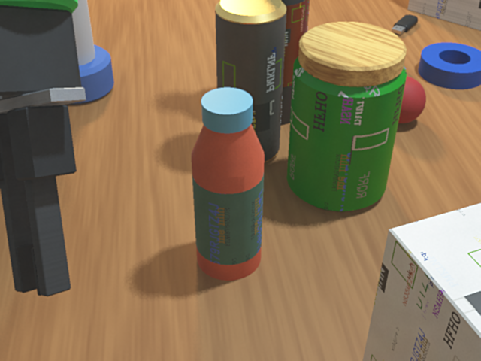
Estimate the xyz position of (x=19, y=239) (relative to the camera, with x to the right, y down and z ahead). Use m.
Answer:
(-0.111, 0.030, 0.320)

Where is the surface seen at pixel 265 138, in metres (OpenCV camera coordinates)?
(0.021, -0.035, 0.518)

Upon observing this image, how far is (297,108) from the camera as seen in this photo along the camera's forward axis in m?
0.455

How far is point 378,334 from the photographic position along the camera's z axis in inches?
10.85

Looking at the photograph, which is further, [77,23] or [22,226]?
[77,23]

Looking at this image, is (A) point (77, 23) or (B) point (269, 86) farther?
(A) point (77, 23)

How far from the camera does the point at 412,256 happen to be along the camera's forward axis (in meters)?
0.234

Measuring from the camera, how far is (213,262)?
1.400ft

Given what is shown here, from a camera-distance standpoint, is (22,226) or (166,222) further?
(166,222)

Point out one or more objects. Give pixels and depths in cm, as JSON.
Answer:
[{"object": "can", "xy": [254, 61], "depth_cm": 47.1}]

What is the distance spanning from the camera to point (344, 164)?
17.90 inches

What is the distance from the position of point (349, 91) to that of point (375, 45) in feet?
0.138

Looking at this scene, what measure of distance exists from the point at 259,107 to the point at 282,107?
81mm

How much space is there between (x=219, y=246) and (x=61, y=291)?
0.421 ft

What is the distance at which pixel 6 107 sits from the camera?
0.301 metres

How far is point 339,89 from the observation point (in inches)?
16.64

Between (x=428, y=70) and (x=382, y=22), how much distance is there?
14.3cm

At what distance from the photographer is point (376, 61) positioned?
1.372 ft
